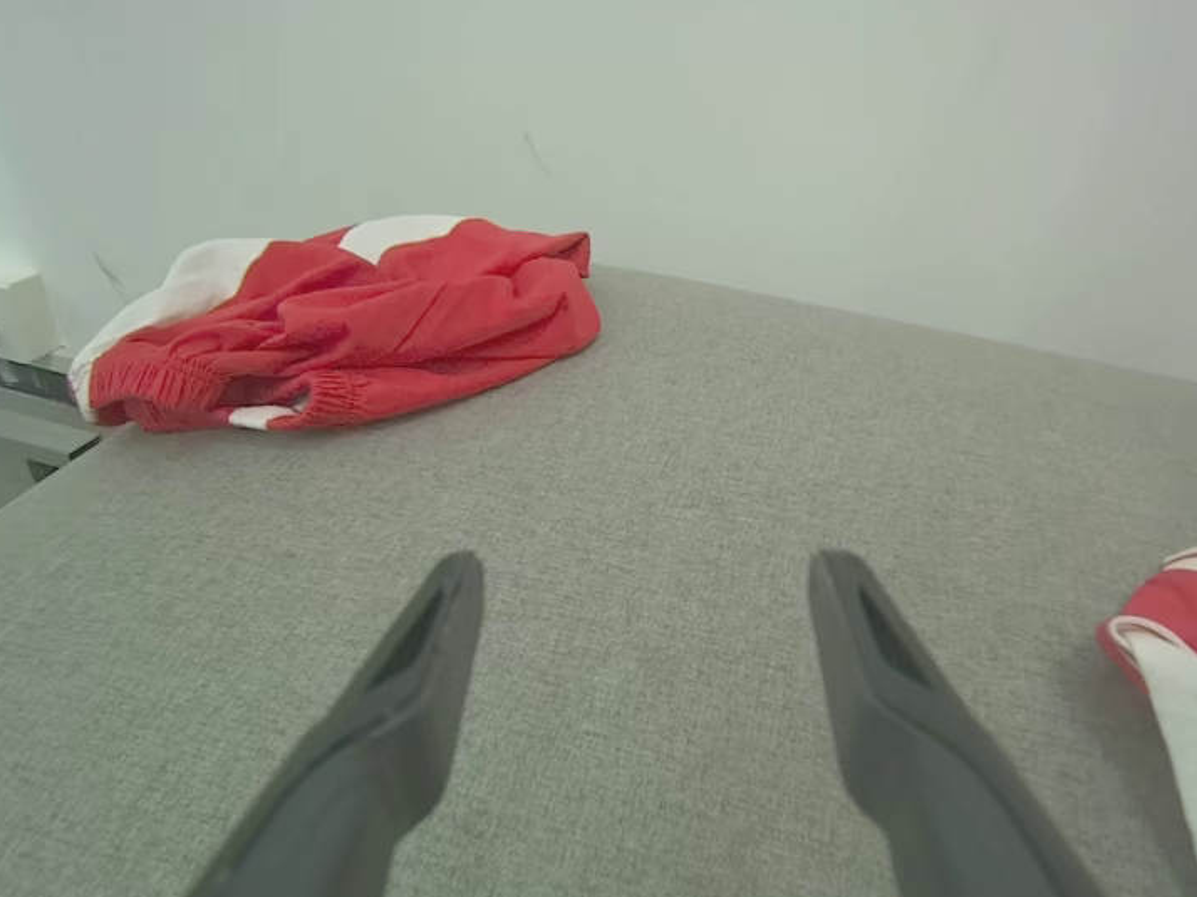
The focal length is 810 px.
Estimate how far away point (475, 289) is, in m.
0.320
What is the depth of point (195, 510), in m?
0.268
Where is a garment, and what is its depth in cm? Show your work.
Pixel: (356, 324)
Endpoints: (75, 359), (587, 294)
Size in the image = √((587 - 75)² + (359 - 294)²) = 516 px
Actual size ≈ 20.5 cm
Distance = focal length × actual size / size in the image = 810 × 20.5 / 516 = 32.2 cm
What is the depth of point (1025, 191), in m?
0.539
